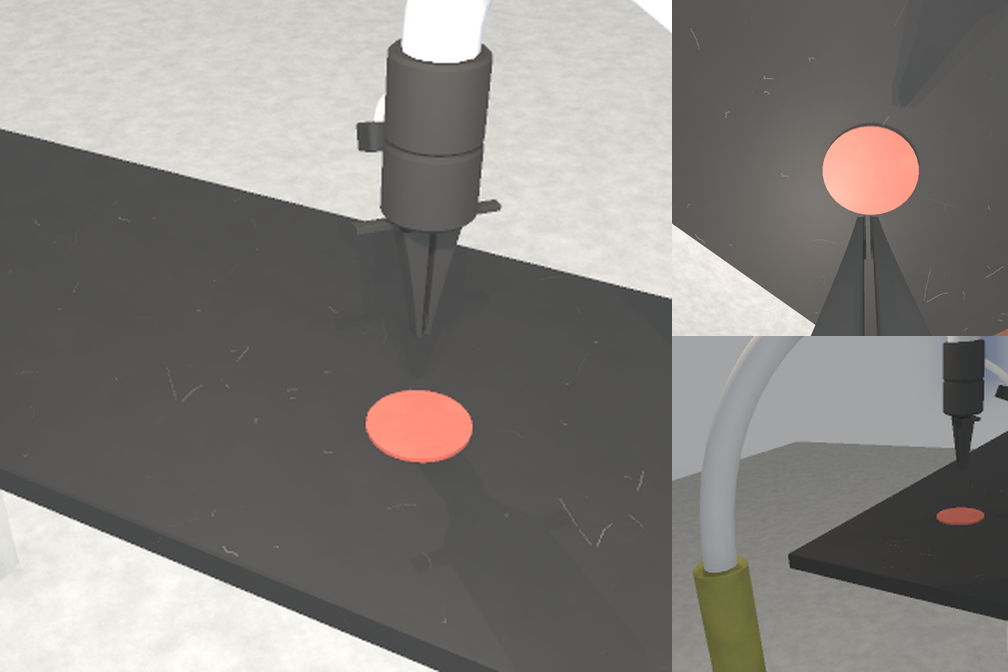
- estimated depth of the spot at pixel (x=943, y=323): 30.2 cm.
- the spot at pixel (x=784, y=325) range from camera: 178.3 cm.
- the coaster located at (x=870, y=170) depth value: 22.8 cm.
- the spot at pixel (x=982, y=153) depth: 21.2 cm.
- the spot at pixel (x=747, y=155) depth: 24.2 cm.
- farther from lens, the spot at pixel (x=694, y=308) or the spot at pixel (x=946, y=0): The spot at pixel (x=694, y=308).
